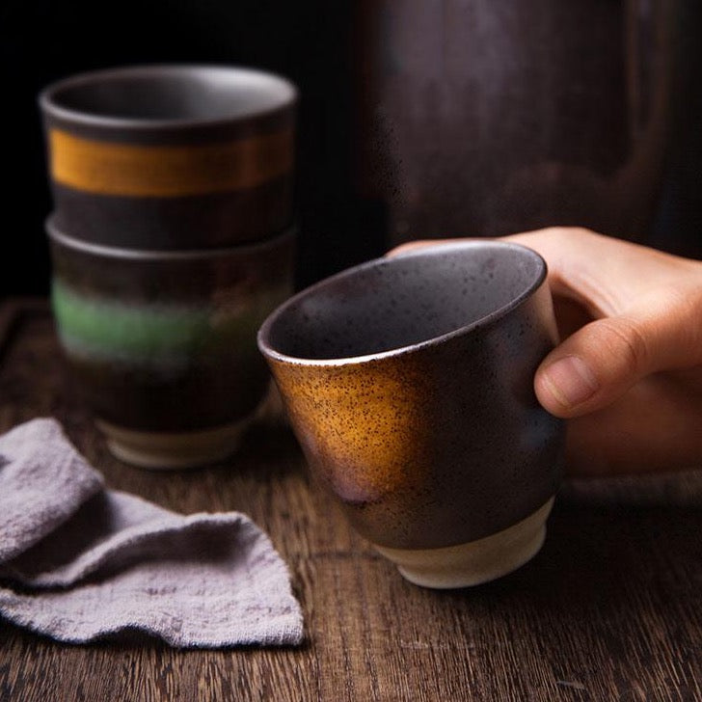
* **grip width for the cup with green stripe @ 169,340 (centimetres):** 7.4
